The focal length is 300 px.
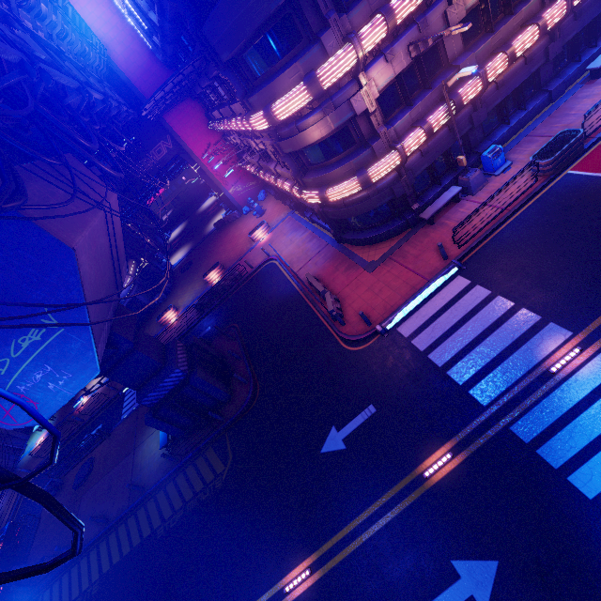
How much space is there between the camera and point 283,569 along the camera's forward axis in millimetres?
10750

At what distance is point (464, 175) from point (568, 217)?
5329 mm

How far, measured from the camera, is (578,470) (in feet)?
26.4

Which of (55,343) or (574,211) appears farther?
(574,211)

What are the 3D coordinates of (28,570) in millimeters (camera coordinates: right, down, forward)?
(-2085, 2071, 2305)

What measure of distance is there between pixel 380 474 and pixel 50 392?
494 inches

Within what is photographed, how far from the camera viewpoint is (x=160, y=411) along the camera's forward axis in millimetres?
16469

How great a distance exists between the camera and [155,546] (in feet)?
48.0

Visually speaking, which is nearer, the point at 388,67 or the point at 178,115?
the point at 388,67

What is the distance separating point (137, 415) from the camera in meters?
22.7

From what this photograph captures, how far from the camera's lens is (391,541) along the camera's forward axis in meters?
9.45

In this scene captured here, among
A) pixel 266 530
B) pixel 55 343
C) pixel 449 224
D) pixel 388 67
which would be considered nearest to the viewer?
pixel 55 343

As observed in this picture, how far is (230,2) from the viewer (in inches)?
438

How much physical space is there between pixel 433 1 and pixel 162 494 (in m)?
27.0

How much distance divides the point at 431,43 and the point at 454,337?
39.1 ft

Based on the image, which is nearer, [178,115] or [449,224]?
[449,224]

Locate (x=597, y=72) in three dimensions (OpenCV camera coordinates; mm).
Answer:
(16196, -12409, 16375)

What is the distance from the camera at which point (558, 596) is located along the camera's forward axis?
7.03 meters

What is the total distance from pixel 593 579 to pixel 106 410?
31.2 m

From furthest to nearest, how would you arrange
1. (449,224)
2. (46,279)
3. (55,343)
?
(449,224) > (55,343) > (46,279)

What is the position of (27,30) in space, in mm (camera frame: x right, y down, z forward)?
(-9227, -9132, 10164)

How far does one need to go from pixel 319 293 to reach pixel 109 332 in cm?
1102

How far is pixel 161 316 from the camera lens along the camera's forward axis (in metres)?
29.9
